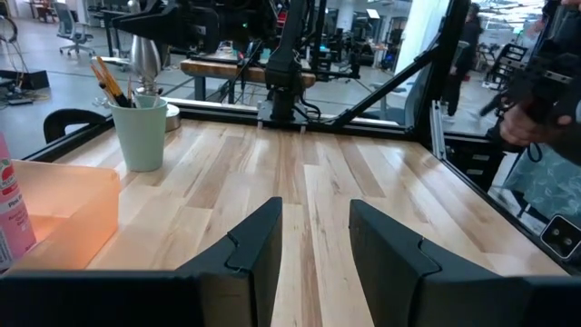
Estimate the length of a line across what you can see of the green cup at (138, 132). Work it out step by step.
Actual size: about 12.5 cm
Edges: (138, 95), (138, 171)
Size in the image = 171 - 95 = 76 px
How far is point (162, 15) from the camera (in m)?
0.391
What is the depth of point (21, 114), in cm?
291.7
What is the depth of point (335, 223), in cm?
40.7
